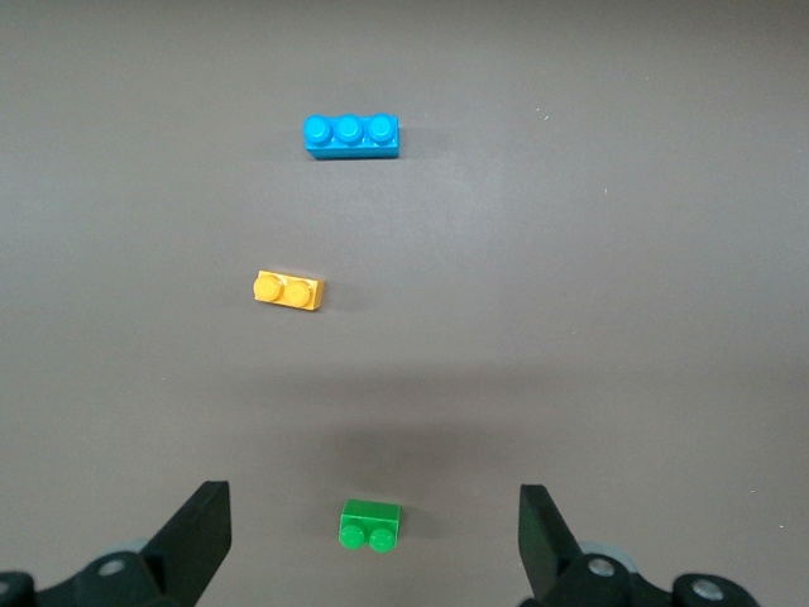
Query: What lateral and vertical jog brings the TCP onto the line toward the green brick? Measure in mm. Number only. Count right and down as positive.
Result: [-32, 200]
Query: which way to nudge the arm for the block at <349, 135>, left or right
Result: left
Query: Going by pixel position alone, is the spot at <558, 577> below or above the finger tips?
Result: below
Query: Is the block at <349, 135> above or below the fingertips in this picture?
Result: above
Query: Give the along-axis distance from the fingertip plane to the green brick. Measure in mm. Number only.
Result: 345
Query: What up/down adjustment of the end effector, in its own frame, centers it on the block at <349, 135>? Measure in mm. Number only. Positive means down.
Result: -204
